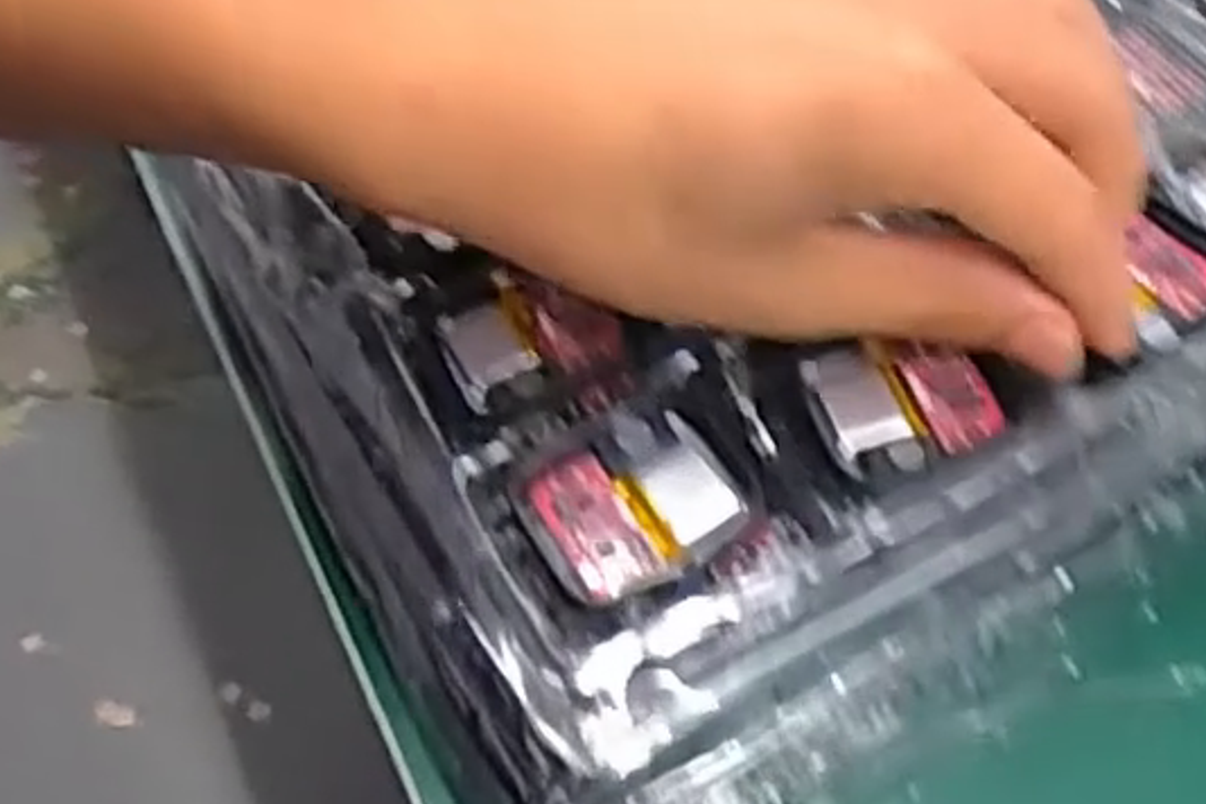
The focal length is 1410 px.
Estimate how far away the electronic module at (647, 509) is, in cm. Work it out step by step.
Edge pixels: (544, 561), (715, 455)
Real size ≈ 3.9 cm
Size in the image = sqrt((715 - 544)^2 + (561 - 455)^2) = 201 px
Depth = focal length * real size / size in the image = 1410 * 3.9 / 201 = 27.4 cm
